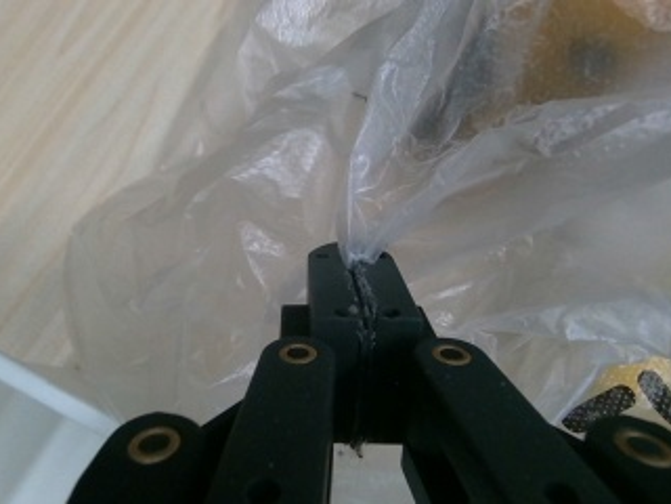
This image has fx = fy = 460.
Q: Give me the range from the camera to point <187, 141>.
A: about 20.9 cm
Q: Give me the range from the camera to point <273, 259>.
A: about 19.0 cm
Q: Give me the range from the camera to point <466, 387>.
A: about 6.7 cm
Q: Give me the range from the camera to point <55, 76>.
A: about 20.6 cm
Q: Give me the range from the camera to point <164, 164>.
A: about 20.4 cm
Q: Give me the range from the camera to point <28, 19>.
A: about 21.0 cm
